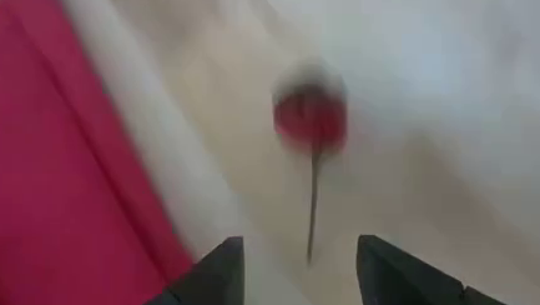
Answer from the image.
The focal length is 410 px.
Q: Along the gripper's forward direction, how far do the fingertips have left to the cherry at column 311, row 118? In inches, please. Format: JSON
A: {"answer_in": 0.9}
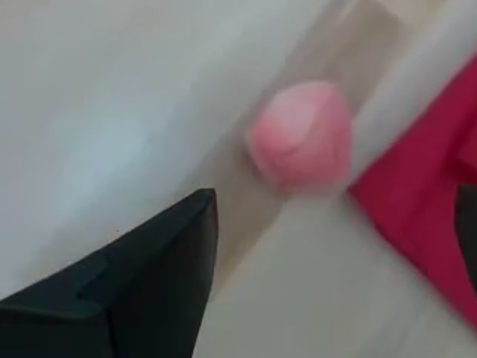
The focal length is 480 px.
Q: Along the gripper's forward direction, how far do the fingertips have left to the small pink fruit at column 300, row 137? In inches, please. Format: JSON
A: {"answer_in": 0.7}
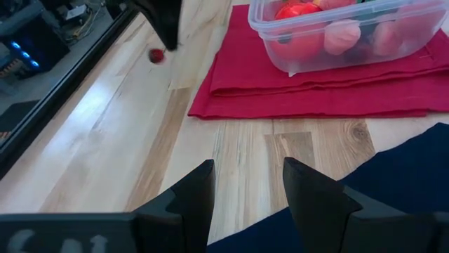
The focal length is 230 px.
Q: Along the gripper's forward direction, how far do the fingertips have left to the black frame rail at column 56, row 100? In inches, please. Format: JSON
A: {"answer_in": 9.7}
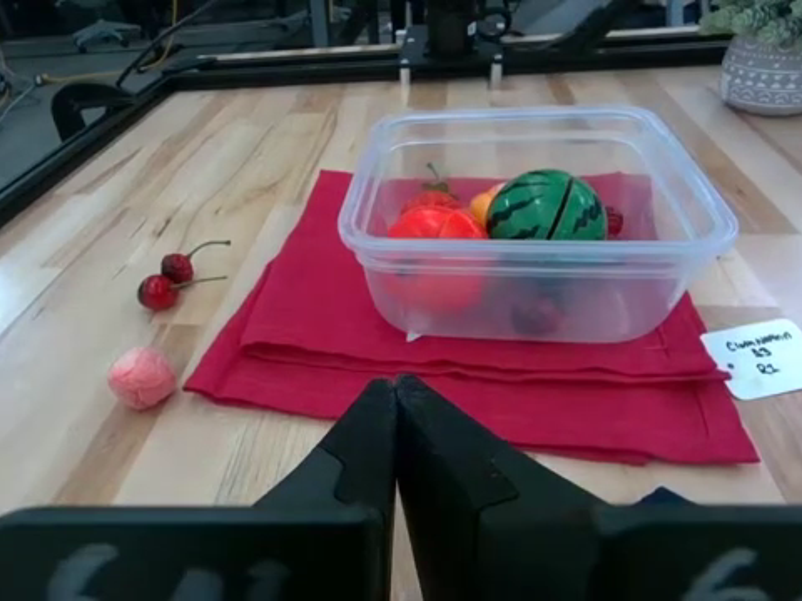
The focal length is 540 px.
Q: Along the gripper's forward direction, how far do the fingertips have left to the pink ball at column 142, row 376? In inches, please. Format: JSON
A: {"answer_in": 5.4}
